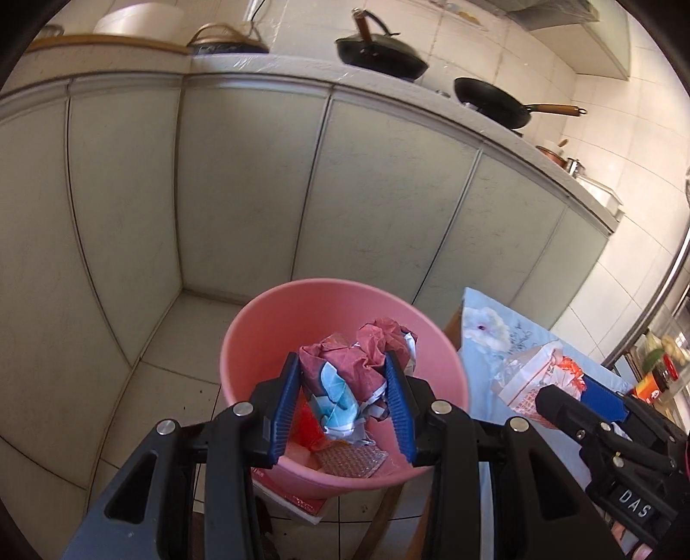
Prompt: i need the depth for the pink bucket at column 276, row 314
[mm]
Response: Roughly 272 millimeters from the viewpoint.

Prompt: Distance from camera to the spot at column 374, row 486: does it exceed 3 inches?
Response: Yes

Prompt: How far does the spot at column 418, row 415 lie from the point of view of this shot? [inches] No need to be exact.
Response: Around 3 inches.

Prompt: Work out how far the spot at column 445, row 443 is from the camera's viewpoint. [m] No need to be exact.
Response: Approximately 0.06 meters.

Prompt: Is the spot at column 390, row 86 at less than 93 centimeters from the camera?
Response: Yes

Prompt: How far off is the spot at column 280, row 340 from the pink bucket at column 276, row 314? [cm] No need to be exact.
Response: Estimated: 4 centimeters.

